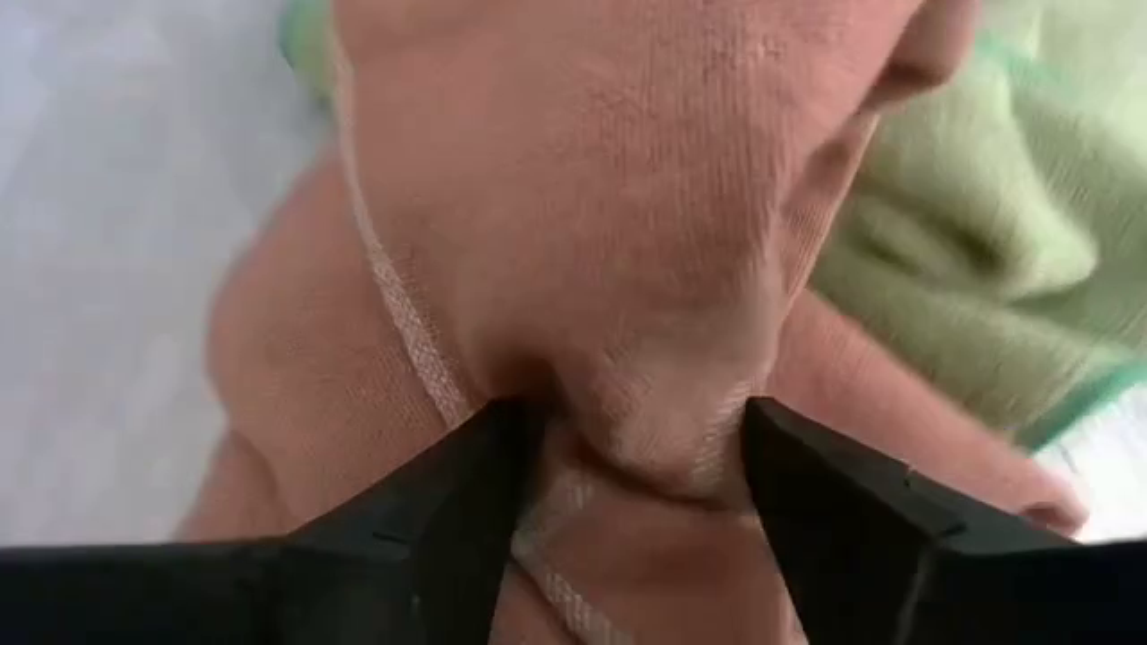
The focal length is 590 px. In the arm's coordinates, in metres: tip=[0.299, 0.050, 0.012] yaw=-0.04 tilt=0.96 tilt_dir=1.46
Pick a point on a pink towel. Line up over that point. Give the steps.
Pink towel: at (619, 430)
Spot straight below the gripper: (638, 425)
Gap right in the image ≈ -0.005 m
Gap up in the image ≈ -0.006 m
Image right, in the arm's axes = (cos(yaw), sin(yaw)) = (cos(-0.04), sin(-0.04)) = (0.999, -0.040)
Image up, in the arm's axes = (-sin(yaw), cos(yaw)) = (0.040, 0.999)
Move = gap right × image right + gap up × image up = -0.005 × (0.999, -0.040) + (-0.006) × (0.040, 0.999) = (-0.005, -0.006) m
Target = tip + move = (0.299, 0.050) + (-0.005, -0.006) = (0.294, 0.044) m
Length of the move = √((-0.005)² + (-0.006)²) = 0.008 m
Lined up to begin with (within 0.02 m)? 0.008 < 0.02, so yes
